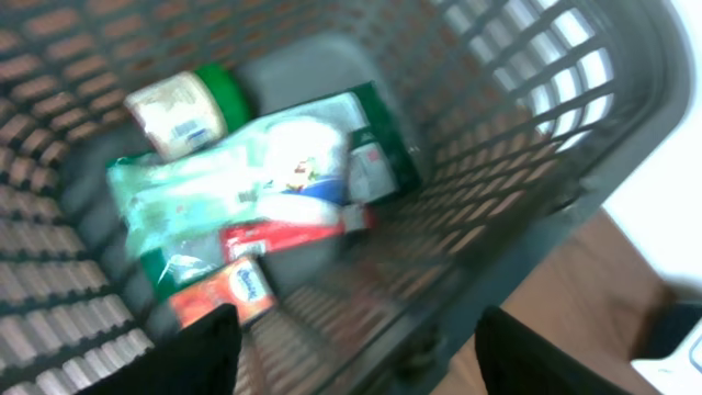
Depth estimate for the green-lidded jar located at 191,108, please. Roughly is fine.
=> About 31 cm.
Looking at the picture, what's the actual width of the green-lidded jar located at 191,108? Roughly is fine.
=> About 6 cm.
The green-lidded jar located at 191,108 — how long is it? Roughly is fine.
=> About 9 cm.
